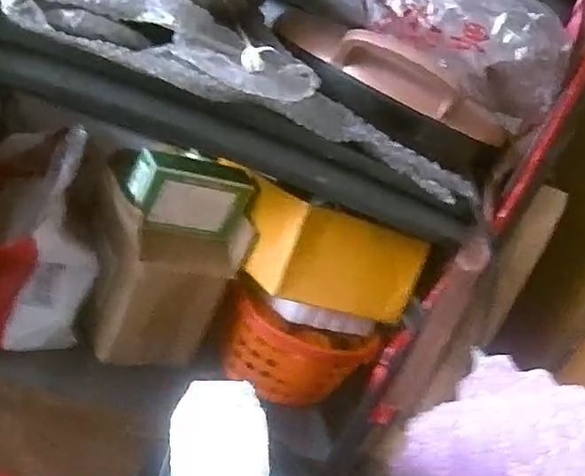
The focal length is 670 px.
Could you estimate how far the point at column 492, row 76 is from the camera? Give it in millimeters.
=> ~630 millimeters
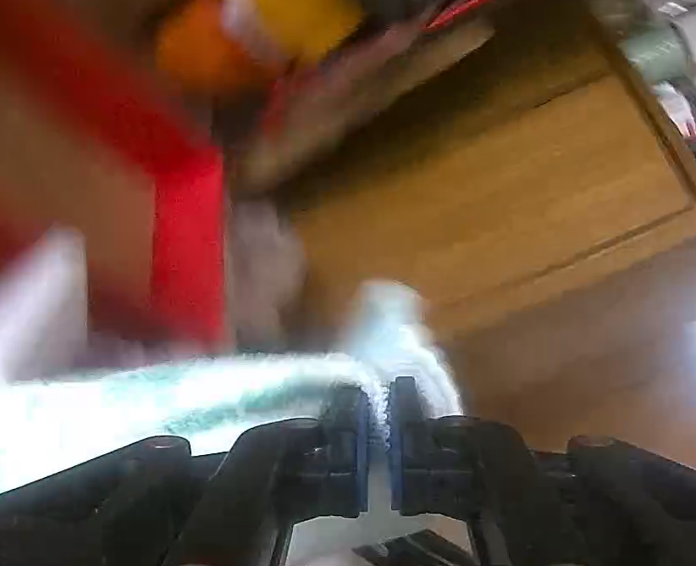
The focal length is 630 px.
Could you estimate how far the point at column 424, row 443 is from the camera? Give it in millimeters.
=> ~101 millimeters
